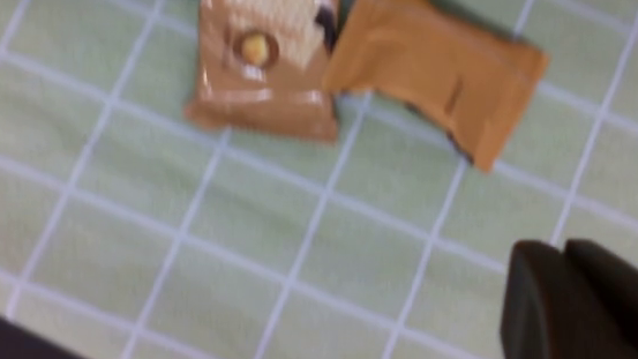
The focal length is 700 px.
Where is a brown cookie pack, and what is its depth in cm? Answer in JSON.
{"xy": [271, 8], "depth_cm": 26.2}
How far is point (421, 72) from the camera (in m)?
0.265
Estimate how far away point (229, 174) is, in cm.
27.4
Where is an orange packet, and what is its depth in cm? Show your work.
Position in the image: (438, 73)
Edge pixels: (347, 19), (522, 112)
Size in pixels = √((522 - 347)² + (112 - 19)²) = 198 px
Actual size ≈ 7.9 cm
Depth = focal length · actual size / size in pixels = 700 · 7.9 / 198 = 27.9 cm
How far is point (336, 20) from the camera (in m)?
0.266
